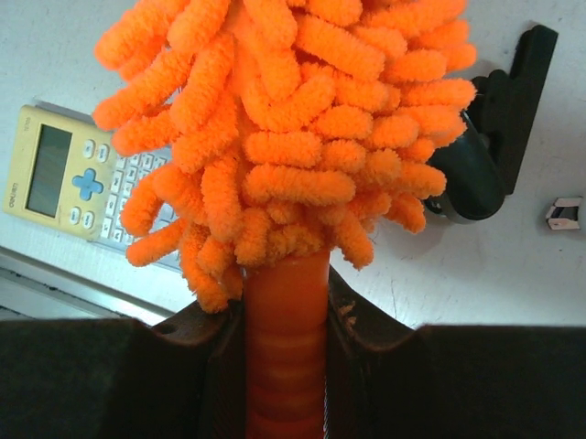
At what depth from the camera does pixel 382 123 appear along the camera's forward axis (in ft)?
0.27

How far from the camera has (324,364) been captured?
101mm

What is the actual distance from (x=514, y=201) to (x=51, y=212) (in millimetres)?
310

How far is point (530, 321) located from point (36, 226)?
35.6 cm

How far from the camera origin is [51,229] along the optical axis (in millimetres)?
264

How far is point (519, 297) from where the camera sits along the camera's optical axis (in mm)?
241

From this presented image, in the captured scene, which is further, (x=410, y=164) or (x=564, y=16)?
(x=564, y=16)

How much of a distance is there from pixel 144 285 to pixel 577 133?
30.8 cm

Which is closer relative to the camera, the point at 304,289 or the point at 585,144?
the point at 304,289

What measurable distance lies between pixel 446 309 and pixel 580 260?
91 millimetres

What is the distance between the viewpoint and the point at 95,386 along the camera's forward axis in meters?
0.03

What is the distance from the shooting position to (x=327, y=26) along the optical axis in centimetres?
7.3

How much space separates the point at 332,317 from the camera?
95 mm

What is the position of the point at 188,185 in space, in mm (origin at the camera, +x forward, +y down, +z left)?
(81, -9, 23)

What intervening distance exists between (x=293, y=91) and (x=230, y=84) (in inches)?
0.57

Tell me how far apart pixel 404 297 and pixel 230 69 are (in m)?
0.21

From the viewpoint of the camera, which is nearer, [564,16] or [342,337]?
[342,337]

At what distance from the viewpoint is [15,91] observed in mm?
254

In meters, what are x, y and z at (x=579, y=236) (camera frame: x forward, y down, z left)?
(0.234, 0.008, -0.187)

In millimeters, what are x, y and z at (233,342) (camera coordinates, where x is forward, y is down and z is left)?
(80, 26, 13)

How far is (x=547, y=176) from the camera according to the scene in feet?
0.76
